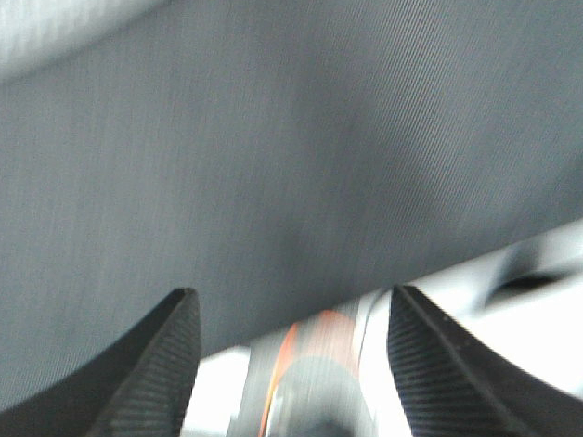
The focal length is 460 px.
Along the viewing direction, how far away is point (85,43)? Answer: around 28.5 cm
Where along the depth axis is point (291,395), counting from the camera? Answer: around 29.2 cm
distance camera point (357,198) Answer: around 29.0 cm
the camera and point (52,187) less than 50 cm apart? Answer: yep
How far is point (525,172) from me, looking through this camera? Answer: around 28.6 cm
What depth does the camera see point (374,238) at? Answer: around 29.0 cm
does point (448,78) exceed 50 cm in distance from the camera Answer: nope
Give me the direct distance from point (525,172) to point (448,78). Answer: around 7.5 cm
